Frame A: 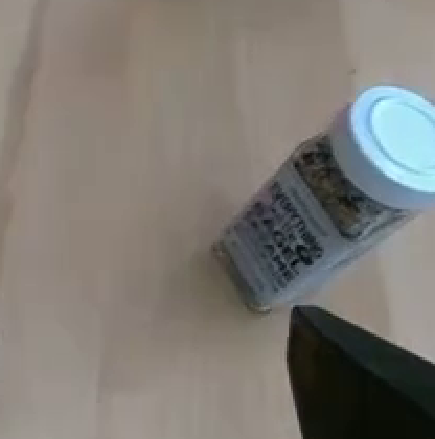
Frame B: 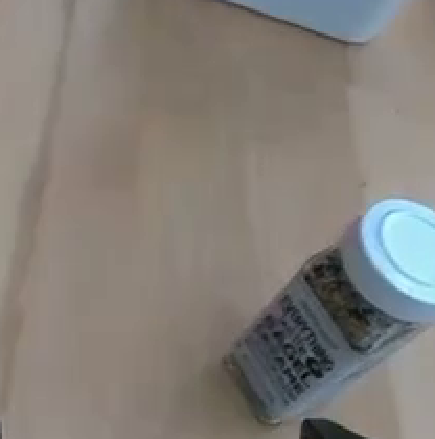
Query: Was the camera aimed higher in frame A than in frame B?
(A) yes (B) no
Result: (B)
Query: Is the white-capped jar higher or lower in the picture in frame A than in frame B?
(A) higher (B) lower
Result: (A)
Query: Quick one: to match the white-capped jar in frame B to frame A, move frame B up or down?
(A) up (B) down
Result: (A)
